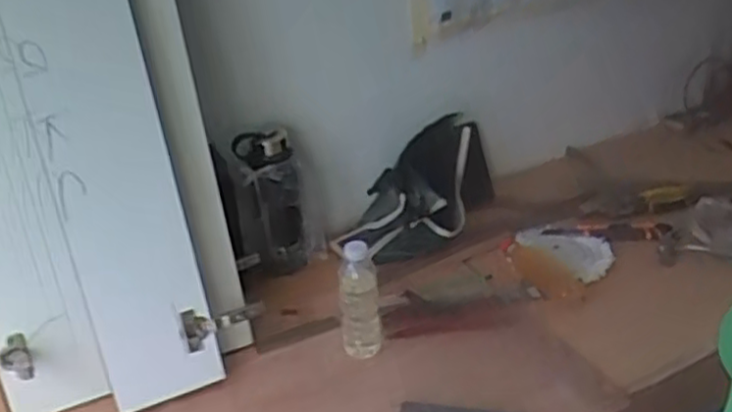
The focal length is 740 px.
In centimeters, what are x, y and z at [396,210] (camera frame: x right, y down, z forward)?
(5.1, 0.7, 122.3)

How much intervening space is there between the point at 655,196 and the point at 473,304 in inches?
19.41

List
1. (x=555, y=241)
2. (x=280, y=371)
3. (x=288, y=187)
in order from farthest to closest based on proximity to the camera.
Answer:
(x=555, y=241), (x=288, y=187), (x=280, y=371)

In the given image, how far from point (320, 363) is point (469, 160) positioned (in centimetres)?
47.4

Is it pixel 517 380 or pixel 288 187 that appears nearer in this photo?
pixel 517 380

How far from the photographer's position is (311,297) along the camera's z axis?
119.1cm

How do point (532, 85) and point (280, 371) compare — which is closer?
point (280, 371)

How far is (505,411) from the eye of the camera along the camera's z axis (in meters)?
0.96

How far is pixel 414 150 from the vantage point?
1.22 meters

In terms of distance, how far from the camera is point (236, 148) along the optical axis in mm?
1158

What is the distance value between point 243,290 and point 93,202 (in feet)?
1.09

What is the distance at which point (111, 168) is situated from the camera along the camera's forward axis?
0.89m

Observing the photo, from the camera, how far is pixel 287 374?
1.08 metres

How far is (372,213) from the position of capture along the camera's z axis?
128.6cm

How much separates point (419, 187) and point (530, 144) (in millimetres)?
408

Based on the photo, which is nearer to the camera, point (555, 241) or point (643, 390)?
point (643, 390)

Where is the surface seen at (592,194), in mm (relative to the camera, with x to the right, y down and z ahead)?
(443, -22, 1455)

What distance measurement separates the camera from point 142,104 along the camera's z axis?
66.1cm

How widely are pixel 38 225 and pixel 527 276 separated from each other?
2.429 ft

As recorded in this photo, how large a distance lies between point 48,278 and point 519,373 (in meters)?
0.65

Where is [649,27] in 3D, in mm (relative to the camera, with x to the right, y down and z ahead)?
(601, -378, 1579)

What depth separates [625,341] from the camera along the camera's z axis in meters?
1.09

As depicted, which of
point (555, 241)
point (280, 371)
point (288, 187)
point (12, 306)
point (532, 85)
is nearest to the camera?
point (12, 306)
